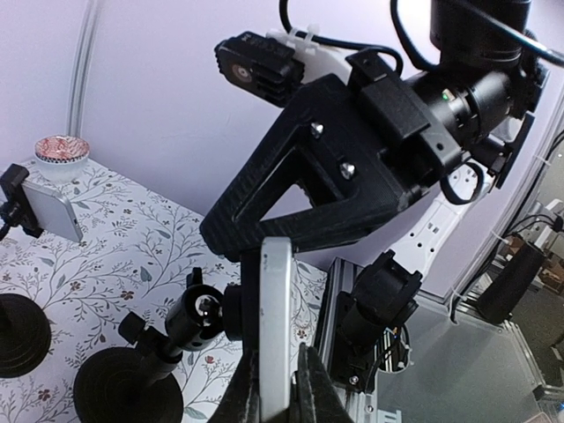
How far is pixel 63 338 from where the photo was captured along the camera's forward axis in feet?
0.860

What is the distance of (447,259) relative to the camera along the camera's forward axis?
0.566m

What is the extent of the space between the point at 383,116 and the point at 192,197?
1.936ft

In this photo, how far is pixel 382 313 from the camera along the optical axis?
34.0cm

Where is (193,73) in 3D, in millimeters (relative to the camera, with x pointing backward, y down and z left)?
(-545, -267, 172)

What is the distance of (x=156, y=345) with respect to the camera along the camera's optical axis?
0.190 m

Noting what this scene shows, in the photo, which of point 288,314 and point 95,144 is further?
point 95,144

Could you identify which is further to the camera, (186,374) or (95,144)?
(95,144)

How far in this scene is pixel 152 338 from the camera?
0.627 feet

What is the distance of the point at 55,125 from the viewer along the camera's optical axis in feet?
1.932

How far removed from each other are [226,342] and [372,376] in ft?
0.669

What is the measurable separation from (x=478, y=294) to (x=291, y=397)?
0.808 meters

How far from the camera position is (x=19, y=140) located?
0.496 metres

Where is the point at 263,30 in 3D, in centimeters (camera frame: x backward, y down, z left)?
(-48.4, -32.3, 3.0)

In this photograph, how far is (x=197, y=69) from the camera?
540 mm

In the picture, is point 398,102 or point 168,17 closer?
point 398,102

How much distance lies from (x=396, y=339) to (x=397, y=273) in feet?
0.547

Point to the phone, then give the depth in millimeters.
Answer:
[275,300], 72 millimeters
